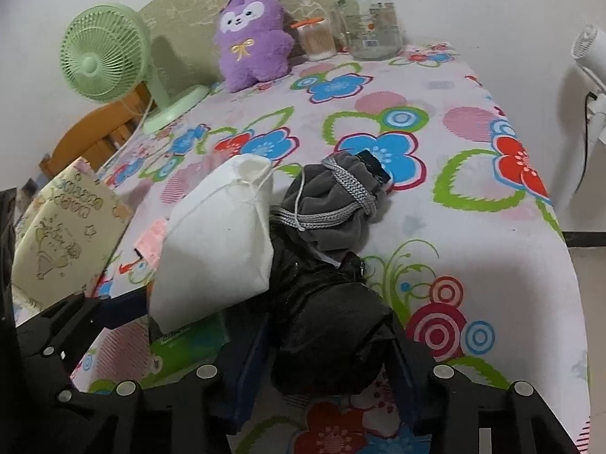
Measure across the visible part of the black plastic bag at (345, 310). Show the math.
Real size ≈ 4.9 cm
Endpoints: (271, 309), (392, 312)
Apparent size = sqrt((392 - 271)^2 + (312 - 309)^2) = 121 px
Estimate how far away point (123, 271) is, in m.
0.209
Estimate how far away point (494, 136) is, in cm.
18.4
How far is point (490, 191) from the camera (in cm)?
15.4
